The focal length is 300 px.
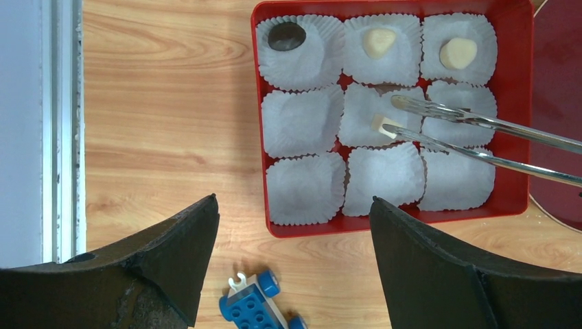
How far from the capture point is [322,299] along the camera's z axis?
33.5cm

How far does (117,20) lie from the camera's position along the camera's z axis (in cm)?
28.4

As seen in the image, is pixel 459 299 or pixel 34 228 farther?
pixel 34 228

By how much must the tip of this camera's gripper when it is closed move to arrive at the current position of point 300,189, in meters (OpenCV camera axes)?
(0.005, 0.005, 0.148)

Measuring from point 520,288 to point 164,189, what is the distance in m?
0.31

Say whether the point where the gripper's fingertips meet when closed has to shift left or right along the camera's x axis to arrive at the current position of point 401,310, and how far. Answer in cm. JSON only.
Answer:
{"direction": "right", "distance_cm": 3.9}

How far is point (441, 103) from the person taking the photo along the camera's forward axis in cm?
30.8

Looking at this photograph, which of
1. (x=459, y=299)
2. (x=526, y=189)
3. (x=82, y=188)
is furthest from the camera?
(x=82, y=188)

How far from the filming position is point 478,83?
30.6cm

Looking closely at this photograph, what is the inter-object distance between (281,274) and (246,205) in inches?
3.42

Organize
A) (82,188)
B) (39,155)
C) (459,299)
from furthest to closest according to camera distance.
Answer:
(39,155) → (82,188) → (459,299)

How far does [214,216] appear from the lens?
0.14m

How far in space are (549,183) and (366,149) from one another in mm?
230

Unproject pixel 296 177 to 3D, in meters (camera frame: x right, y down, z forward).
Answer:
(0.000, 0.010, 0.296)

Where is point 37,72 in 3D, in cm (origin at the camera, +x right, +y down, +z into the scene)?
(-28.3, -10.4, 32.0)

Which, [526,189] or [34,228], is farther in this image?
[34,228]

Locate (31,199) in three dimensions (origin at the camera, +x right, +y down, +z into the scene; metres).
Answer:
(-0.296, 0.036, 0.328)

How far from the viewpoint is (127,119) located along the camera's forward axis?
0.29 metres

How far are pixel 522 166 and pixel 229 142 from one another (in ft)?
0.94

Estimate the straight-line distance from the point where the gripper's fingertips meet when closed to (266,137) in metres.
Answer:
0.15

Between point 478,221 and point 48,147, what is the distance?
49.9 cm

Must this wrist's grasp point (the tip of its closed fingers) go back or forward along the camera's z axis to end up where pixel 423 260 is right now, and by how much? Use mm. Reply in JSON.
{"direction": "back", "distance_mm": 61}

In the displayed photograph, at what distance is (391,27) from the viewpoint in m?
0.29

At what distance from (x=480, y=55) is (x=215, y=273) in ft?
1.18

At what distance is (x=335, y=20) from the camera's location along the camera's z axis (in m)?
0.28

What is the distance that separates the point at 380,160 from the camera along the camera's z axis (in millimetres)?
302

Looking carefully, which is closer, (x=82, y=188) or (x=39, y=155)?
(x=82, y=188)
